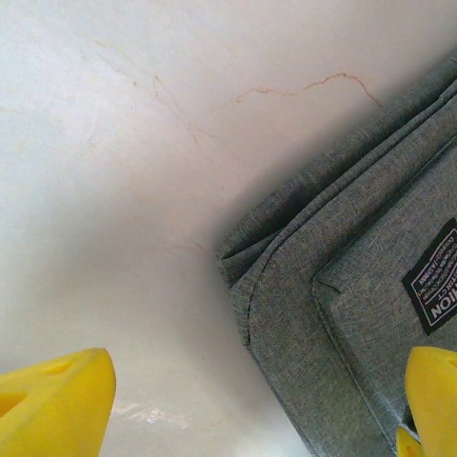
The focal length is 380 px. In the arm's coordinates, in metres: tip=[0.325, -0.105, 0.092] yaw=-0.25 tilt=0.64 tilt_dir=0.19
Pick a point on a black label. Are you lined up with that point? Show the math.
Black label: pixel (445, 280)
Going straight down, the gripper lands at: (159, 285)
Gap right in the image ≈ 0.121 m
Gap up in the image ≈ -0.007 m
Image right, in the arm's axes = (cos(yaw), sin(yaw)) = (cos(-0.25), sin(-0.25)) = (0.969, -0.247)
Image up, in the arm's axes = (-sin(yaw), cos(yaw)) = (0.247, 0.969)
Move = gap right * image right + gap up * image up = 0.121 * (0.969, -0.247) + (-0.007) * (0.247, 0.969) = (0.116, -0.037) m
Goal = tip + move = (0.325, -0.105) + (0.116, -0.037) = (0.441, -0.142) m
Distance to move = sqrt(0.116^2 + (-0.037)^2) = 0.122 m
Lined up (within 0.02 m)? 0.122 >= 0.02, so no
